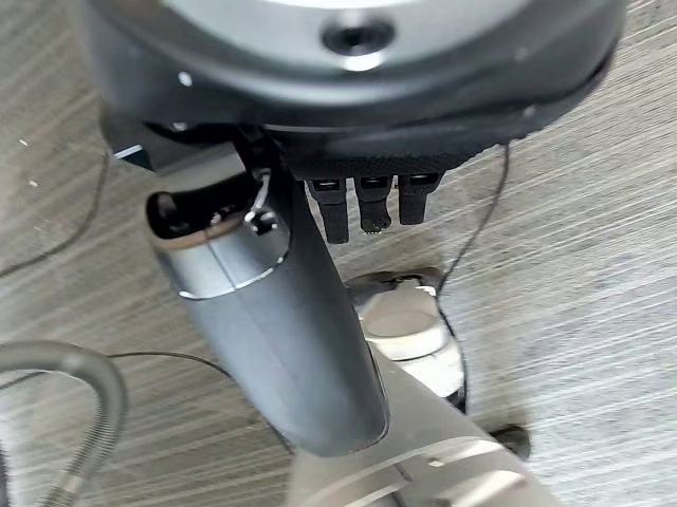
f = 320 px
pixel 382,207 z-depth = 149mm
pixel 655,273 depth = 534mm
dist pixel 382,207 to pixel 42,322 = 1091mm
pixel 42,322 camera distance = 857mm
